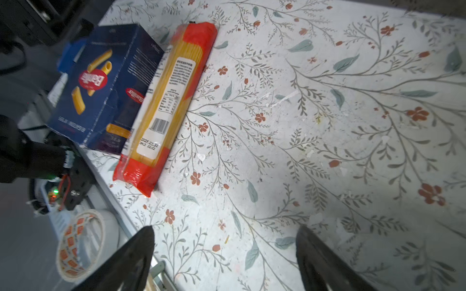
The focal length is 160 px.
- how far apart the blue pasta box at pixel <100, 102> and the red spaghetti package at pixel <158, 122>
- 9.2 cm.
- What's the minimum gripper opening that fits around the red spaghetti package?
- 7.1 cm.
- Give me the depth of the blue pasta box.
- 24.9 cm.
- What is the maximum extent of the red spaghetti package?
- 26.6 cm.
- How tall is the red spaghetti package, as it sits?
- 3.5 cm.
